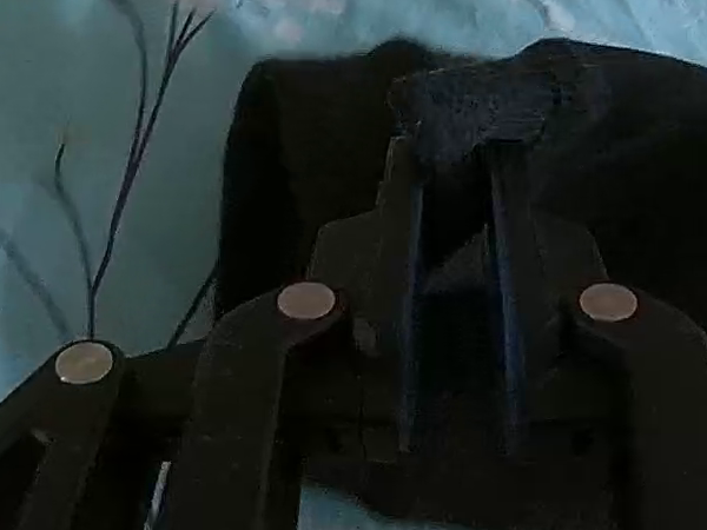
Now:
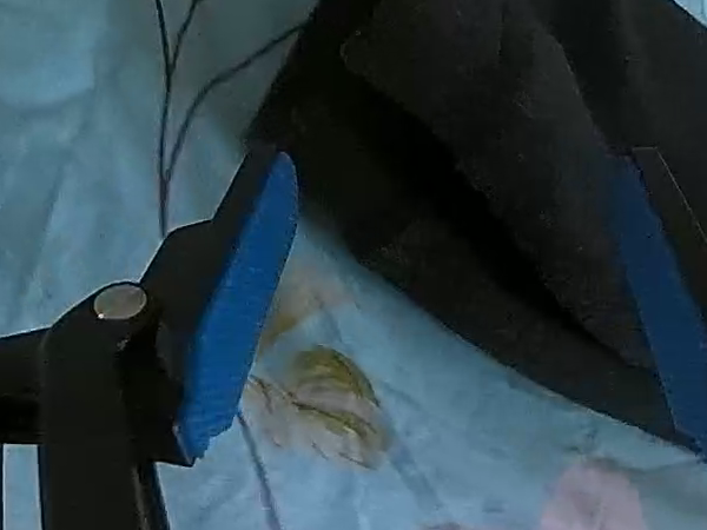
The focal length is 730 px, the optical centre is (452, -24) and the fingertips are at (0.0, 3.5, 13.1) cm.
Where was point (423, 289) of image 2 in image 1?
[464, 511]
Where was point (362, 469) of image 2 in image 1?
out of view
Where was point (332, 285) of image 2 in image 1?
out of view
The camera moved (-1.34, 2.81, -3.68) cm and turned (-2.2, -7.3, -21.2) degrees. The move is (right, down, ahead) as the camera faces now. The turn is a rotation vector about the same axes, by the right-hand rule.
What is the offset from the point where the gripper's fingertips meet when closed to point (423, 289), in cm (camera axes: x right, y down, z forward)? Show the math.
In image 1: (464, 511)
Lens distortion: too large to triangulate
Depth: about 16.1 cm
Right of the camera: about -0.7 cm
Down from the camera: about 7.4 cm
From the fingertips = (right, down, depth) - fingertips = (-0.7, 7.4, 16.1) - (0.0, 3.5, 13.1) = (-0.7, 3.9, 3.0) cm
Between the fingers? no
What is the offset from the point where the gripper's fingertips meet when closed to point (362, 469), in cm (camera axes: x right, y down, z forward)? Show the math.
In image 1: out of view, so can't triangulate
Depth: about 13.9 cm
Right of the camera: about -2.1 cm
Down from the camera: about 11.3 cm
From the fingertips = (right, down, depth) - fingertips = (-2.1, 11.3, 13.9) - (0.0, 3.5, 13.1) = (-2.1, 7.8, 0.8) cm
Between the fingers? no
